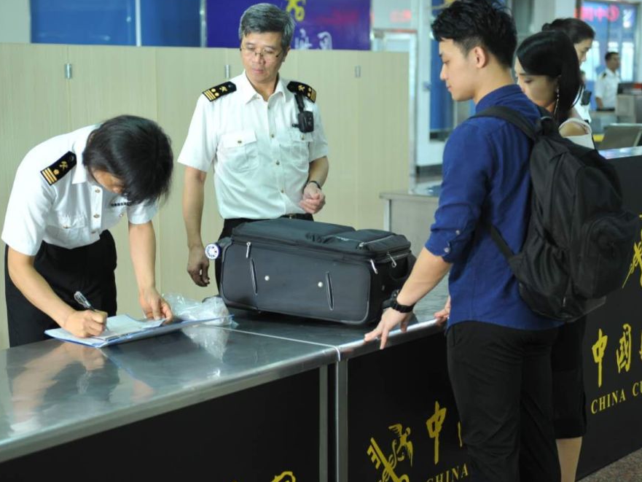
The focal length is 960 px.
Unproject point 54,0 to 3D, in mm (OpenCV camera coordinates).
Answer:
(-2254, -2032, 8034)

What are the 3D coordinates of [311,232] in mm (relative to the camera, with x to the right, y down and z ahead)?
(-22, -20, 2203)

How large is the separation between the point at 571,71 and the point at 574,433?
900 mm

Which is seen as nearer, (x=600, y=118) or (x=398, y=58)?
(x=398, y=58)

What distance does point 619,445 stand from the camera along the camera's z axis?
310 centimetres

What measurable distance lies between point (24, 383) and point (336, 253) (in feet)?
2.39

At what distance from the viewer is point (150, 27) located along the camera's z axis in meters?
8.71

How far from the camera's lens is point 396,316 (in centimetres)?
200

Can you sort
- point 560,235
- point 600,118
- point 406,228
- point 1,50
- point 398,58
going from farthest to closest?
1. point 600,118
2. point 398,58
3. point 1,50
4. point 406,228
5. point 560,235

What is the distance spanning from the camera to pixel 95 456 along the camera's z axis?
1.57 meters

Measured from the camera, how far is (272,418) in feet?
6.17

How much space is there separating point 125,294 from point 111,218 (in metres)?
2.38

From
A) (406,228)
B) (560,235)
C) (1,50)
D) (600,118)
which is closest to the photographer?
(560,235)

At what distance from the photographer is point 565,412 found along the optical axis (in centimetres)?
230

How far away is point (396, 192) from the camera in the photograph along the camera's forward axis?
11.1 ft

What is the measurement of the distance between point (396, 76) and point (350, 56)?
468 mm

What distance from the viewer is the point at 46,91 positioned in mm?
4448

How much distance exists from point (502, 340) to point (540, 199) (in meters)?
0.29

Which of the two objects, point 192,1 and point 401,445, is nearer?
point 401,445

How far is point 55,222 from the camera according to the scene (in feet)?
7.37

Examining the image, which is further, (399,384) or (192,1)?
(192,1)

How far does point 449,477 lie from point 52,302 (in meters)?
1.07

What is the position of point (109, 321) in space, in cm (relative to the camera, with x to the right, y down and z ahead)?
(-47, 18, 214)
